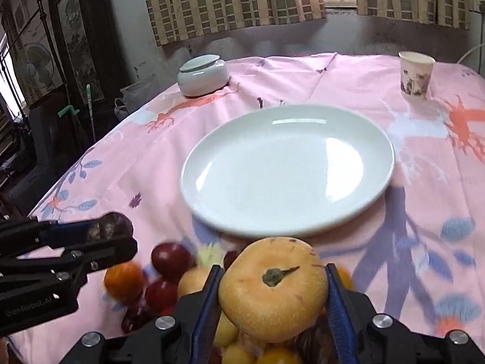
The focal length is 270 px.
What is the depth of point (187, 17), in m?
1.045
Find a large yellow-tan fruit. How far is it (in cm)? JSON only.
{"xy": [274, 289], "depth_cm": 9.6}
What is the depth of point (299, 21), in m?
0.923
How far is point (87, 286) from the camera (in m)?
0.244
